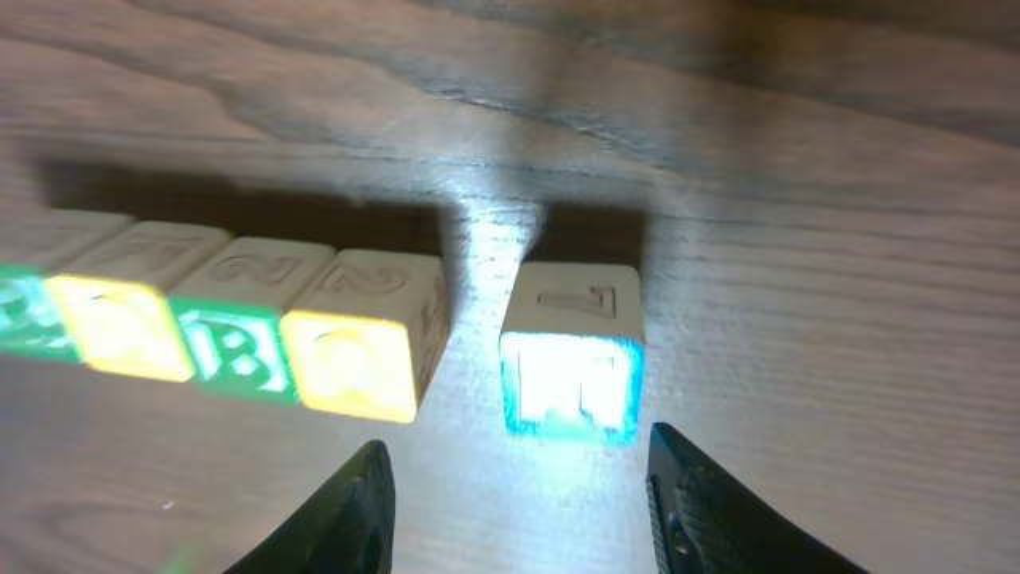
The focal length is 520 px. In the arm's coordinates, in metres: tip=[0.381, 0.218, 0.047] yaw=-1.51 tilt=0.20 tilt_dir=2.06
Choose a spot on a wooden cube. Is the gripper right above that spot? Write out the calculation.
Wooden cube: at (107, 287)
Going straight down, the gripper lands at: (523, 391)
Offset right in the picture ≈ -0.100 m
Offset up in the picture ≈ 0.016 m
Picture right, in the arm's axes = (cos(yaw), sin(yaw)) = (cos(-1.51), sin(-1.51)) = (0.061, -0.998)
Picture up, in the arm's axes = (-sin(yaw), cos(yaw)) = (0.998, 0.061)
Move = offset right · picture right + offset up · picture up = -0.100 · (0.061, -0.998) + 0.016 · (0.998, 0.061) = (0.010, 0.101) m
Goal = tip + move = (0.381, 0.218) + (0.010, 0.101) = (0.391, 0.319) m
Length of the move = √(0.010² + 0.101²) = 0.101 m
Lined up (within 0.02 m)? 0.101 ≥ 0.02, so no
